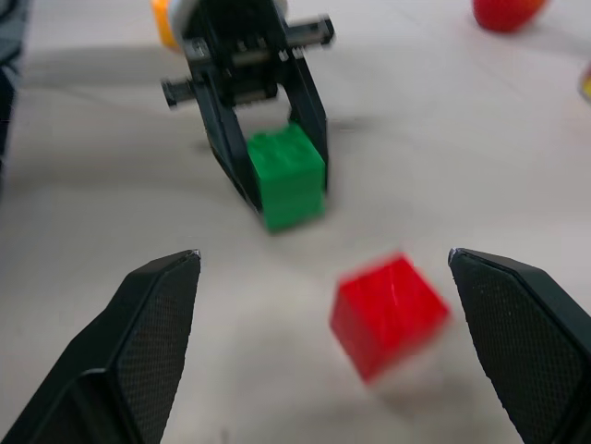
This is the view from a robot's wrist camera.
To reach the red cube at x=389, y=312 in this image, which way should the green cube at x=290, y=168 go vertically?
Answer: down
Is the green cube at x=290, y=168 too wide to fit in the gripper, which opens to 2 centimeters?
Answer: yes
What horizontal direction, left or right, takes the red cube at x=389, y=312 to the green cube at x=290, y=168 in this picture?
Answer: left
